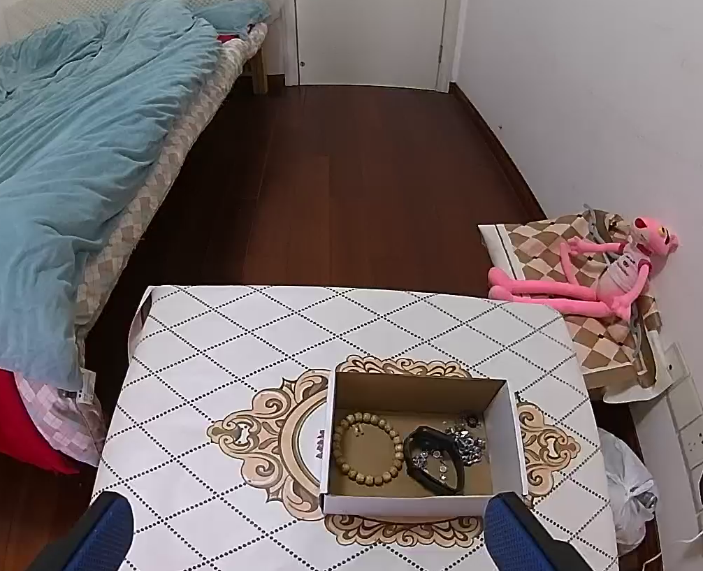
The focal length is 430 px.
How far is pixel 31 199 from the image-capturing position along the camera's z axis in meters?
0.468

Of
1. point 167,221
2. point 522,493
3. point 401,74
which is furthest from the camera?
point 401,74

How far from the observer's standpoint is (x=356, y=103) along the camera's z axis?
2146 mm

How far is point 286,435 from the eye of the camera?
1.375 ft

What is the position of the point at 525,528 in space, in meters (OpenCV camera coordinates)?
(0.044, 0.056, 0.086)

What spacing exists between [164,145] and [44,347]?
0.579 metres

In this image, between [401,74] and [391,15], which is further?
[401,74]

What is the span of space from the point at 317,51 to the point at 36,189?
6.839 feet

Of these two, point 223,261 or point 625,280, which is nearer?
point 625,280

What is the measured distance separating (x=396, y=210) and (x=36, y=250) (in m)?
1.187

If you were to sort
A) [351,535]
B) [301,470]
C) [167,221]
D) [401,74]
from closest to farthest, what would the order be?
1. [351,535]
2. [301,470]
3. [167,221]
4. [401,74]

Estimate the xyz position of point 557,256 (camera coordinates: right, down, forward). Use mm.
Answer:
(508, -89, 979)

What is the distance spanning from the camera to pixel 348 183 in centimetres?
156.9

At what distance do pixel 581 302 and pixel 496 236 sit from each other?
0.269 metres

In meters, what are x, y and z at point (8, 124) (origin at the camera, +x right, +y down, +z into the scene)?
(-0.903, -0.508, 0.845)

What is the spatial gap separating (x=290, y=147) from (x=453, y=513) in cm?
165.9

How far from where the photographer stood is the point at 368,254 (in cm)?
129.9

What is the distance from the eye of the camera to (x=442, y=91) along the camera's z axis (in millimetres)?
2389

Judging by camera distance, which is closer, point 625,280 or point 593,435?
point 593,435

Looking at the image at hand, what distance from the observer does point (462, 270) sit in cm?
128.4

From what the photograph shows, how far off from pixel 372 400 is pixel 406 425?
4.6 cm

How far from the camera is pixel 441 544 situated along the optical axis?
0.348m

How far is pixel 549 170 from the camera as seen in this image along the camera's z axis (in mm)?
1352
